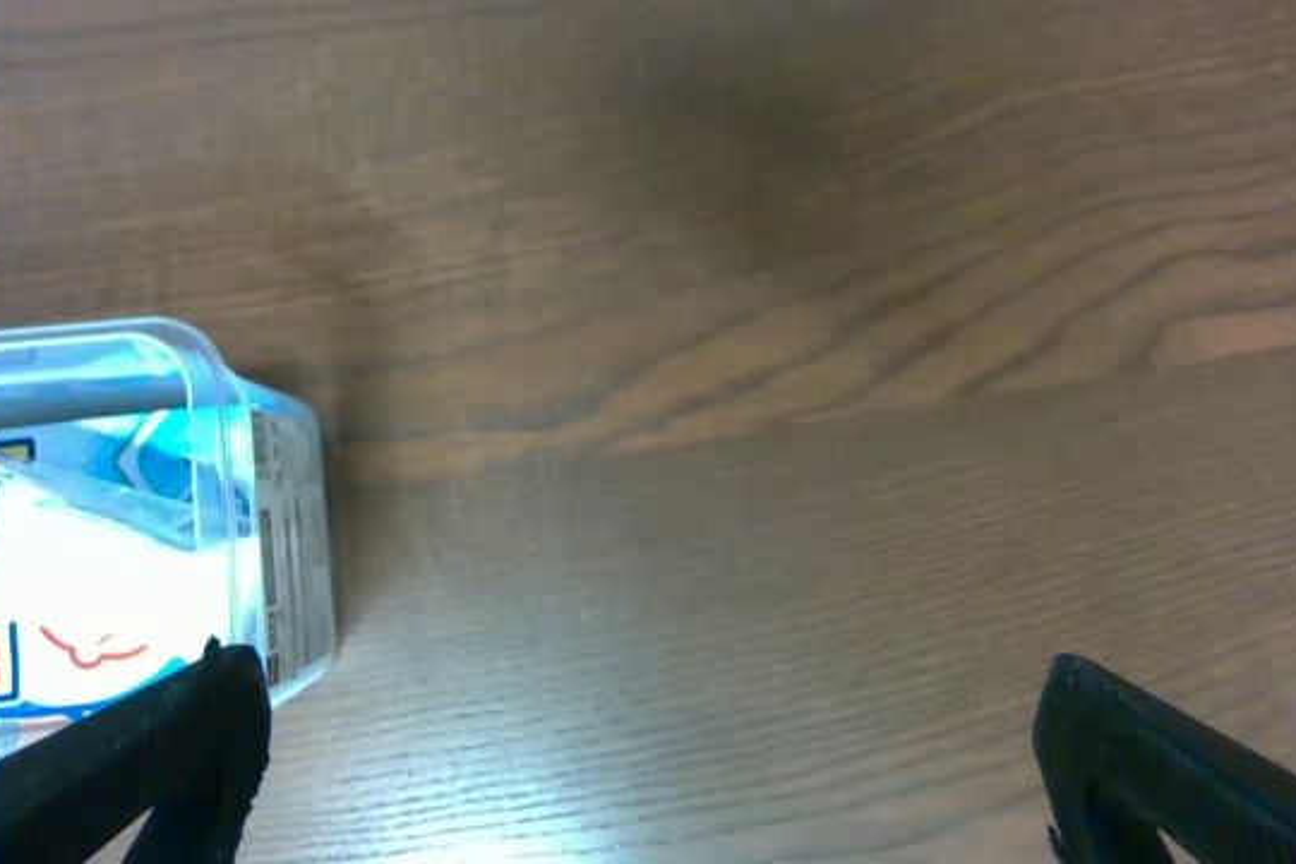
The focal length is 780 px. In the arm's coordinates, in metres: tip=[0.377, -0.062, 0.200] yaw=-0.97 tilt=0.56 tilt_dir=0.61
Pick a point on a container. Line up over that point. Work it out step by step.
Container: at (106, 399)
Where the gripper would land: (655, 588)
Error right in the picture ≈ -0.193 m
Error up in the picture ≈ 0.065 m
Picture right, in the arm's axes = (cos(yaw), sin(yaw)) = (cos(-0.97), sin(-0.97)) = (0.565, -0.825)
Picture up, in the arm's axes = (-sin(yaw), cos(yaw)) = (0.825, 0.565)
Move = error right * picture right + error up * picture up = -0.193 * (0.565, -0.825) + 0.065 * (0.825, 0.565) = (-0.055, 0.196) m
Target = tip + move = (0.377, -0.062) + (-0.055, 0.196) = (0.322, 0.134) m
Distance to move = sqrt((-0.055)^2 + 0.196^2) = 0.204 m
Lined up already (within 0.02 m)? 0.204 >= 0.02, so no
